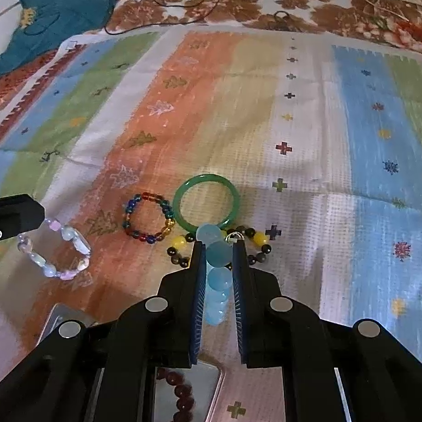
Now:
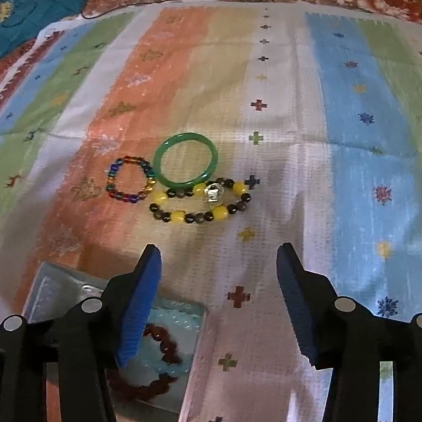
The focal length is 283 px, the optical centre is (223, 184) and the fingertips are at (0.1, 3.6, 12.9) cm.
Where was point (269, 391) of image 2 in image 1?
out of view
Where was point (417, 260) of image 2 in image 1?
out of view
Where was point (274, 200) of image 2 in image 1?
[294, 253]
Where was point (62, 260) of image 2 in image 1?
[73, 295]
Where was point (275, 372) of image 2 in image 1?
out of view
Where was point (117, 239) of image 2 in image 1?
[131, 280]
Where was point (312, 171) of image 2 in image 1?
[334, 224]
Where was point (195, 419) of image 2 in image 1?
out of view
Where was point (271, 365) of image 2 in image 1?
[277, 417]
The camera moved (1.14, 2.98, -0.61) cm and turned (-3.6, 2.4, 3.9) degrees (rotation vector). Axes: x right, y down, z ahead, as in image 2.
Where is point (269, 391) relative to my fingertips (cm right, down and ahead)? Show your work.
Same point in image 1: out of view, so can't triangulate
Depth by eye ≈ 17.1 cm
Right of the camera ≈ 3.5 cm
Down from the camera ≈ 15.8 cm
From the fingertips = (right, down, depth) - fingertips = (3.5, 15.8, 17.1) - (0.1, 3.6, 12.9) = (3.4, 12.2, 4.2) cm
Would the fingertips close on that exact spot? no
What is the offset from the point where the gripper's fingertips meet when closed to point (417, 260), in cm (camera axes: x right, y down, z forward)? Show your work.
Same point in image 1: out of view, so can't triangulate
Depth by eye ≈ 22.3 cm
Right of the camera ≈ 19.2 cm
Down from the camera ≈ 7.6 cm
From the fingertips = (right, down, depth) - fingertips = (19.2, 7.6, 22.3) - (0.1, 3.6, 12.9) = (19.1, 4.0, 9.4) cm
Would the fingertips close on that exact spot? no
